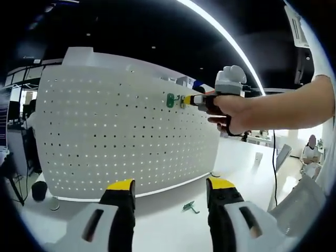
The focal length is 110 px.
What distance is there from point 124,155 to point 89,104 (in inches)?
6.18

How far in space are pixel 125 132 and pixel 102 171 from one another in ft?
0.415

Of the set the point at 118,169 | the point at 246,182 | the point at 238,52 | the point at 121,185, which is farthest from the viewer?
the point at 238,52

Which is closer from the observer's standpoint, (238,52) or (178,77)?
(238,52)

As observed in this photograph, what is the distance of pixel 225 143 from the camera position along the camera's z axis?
1.371 meters

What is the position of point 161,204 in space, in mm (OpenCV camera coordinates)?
(-26, 236, 289)

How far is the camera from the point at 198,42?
6.308 ft

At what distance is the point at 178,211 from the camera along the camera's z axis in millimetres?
260

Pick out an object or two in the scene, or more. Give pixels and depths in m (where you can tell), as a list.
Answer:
- white table [168,226]
- white pegboard [126,136]: 0.269 m

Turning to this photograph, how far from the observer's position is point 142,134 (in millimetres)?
293

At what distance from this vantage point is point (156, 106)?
0.305 m

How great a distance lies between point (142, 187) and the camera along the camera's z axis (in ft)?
1.029

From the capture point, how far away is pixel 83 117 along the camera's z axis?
0.199m

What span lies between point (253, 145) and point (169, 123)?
1.688 metres

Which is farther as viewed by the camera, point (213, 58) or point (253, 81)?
point (253, 81)

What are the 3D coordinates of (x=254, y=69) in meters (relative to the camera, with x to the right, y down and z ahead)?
(2.606, -1.813, 2.271)

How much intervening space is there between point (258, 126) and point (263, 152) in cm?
128.1

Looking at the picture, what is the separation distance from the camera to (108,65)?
2.088 meters
